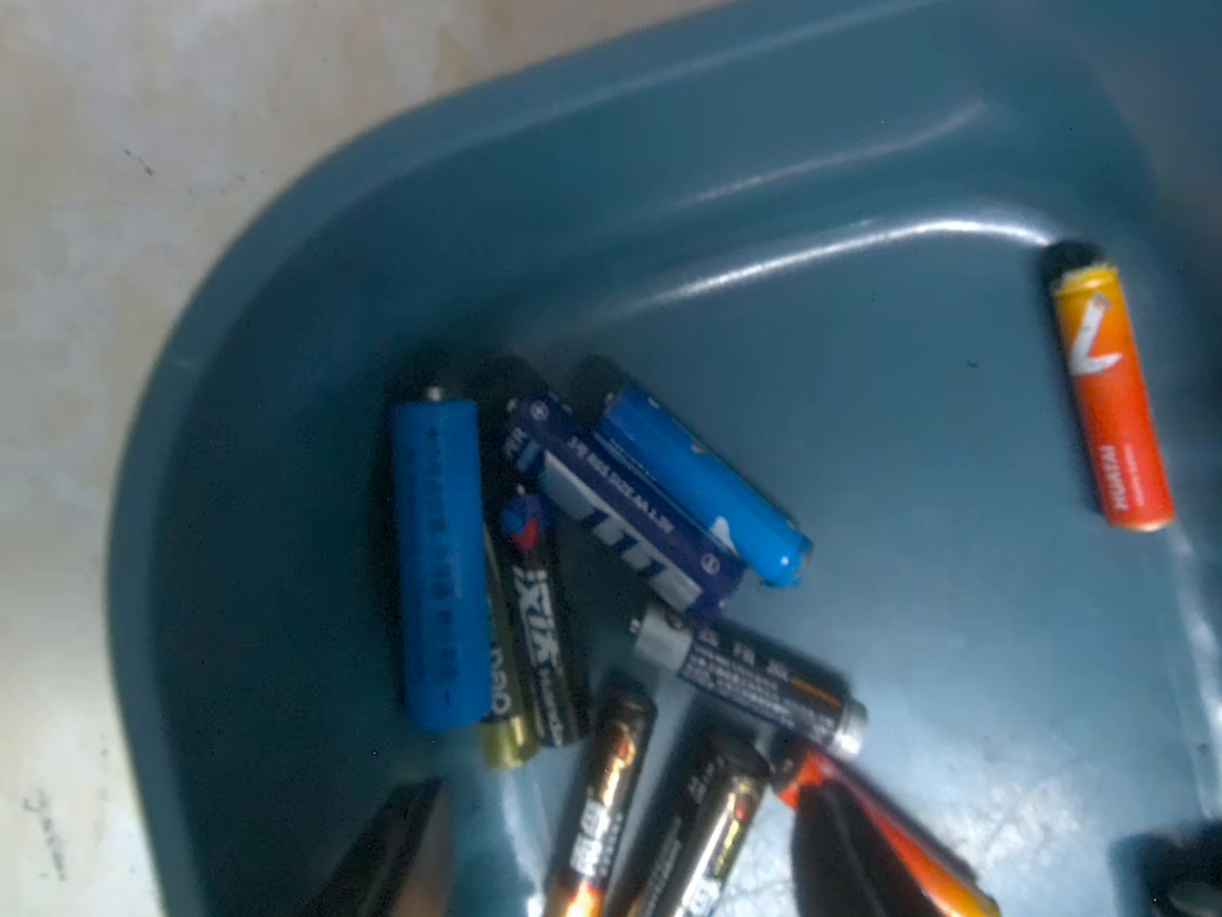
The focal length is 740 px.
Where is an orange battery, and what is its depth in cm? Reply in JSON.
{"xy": [1110, 392], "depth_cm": 12.7}
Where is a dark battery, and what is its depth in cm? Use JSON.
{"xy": [610, 774], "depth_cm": 13.2}
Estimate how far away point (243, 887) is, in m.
0.084
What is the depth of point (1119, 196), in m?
0.122
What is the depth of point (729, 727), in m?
0.136
